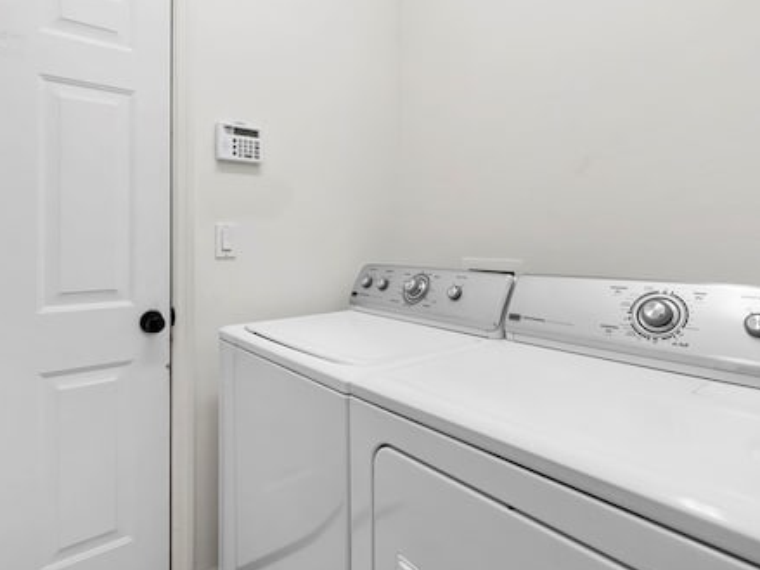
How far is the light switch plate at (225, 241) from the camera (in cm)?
158.2
